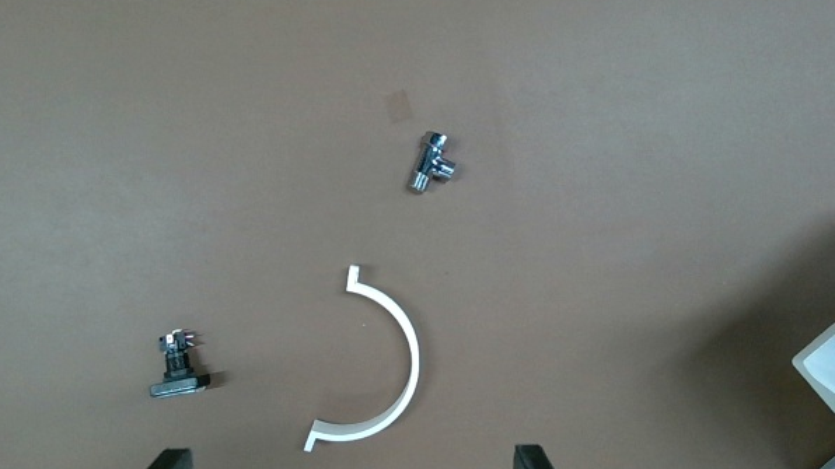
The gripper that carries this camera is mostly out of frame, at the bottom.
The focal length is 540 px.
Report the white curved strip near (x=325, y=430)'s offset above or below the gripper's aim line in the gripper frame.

Move the gripper 15.4 cm down.

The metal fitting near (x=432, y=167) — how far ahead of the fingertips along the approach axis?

38.4 cm or so.

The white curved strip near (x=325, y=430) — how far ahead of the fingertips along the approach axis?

38.2 cm or so.

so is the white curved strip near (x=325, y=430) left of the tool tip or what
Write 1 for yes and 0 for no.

1

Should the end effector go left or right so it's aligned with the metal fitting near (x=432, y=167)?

Right, I think.

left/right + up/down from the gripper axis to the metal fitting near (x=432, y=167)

It's 5.0 cm right and 11.5 cm up in the gripper's frame.

